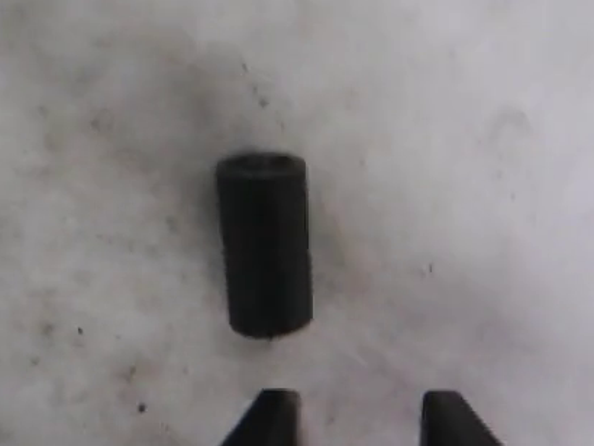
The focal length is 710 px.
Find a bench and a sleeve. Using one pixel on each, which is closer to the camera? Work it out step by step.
Bench: at (578, 142), depth: about 18.9 cm
Sleeve: at (265, 246), depth: about 14.0 cm
Comparison: 14.0 < 18.9
Answer: sleeve
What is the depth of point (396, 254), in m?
0.17
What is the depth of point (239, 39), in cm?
14.1
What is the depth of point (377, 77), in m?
0.16
